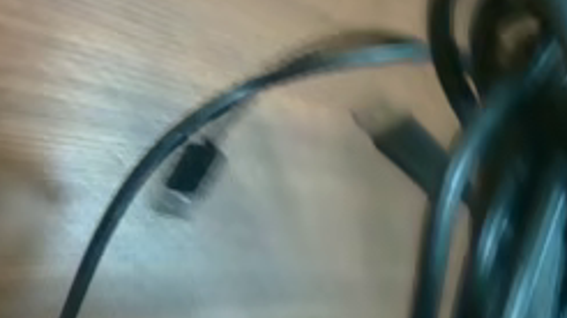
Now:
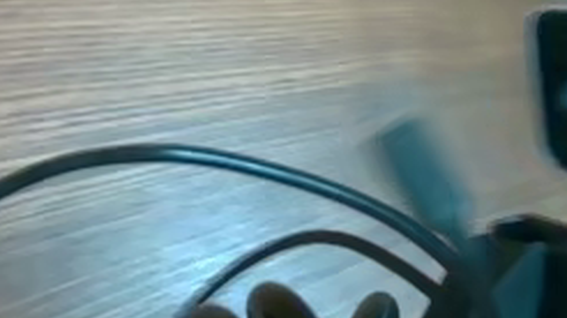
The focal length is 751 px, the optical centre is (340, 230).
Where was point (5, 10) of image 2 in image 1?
out of view
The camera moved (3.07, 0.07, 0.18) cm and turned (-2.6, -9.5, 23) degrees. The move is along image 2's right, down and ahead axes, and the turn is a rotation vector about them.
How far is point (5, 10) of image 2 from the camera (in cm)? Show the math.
Same point in image 1: out of view, so can't triangulate
Depth ≈ 24.0 cm
